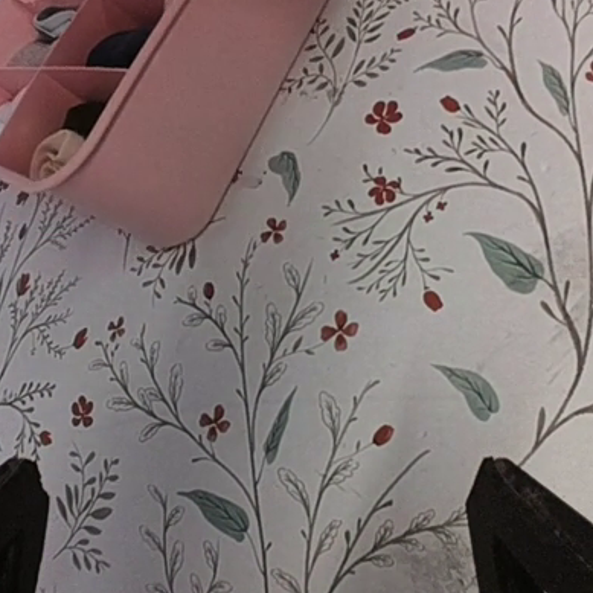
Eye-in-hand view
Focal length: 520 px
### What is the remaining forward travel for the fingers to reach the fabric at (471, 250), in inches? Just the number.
3.6

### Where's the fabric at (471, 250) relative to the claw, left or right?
right

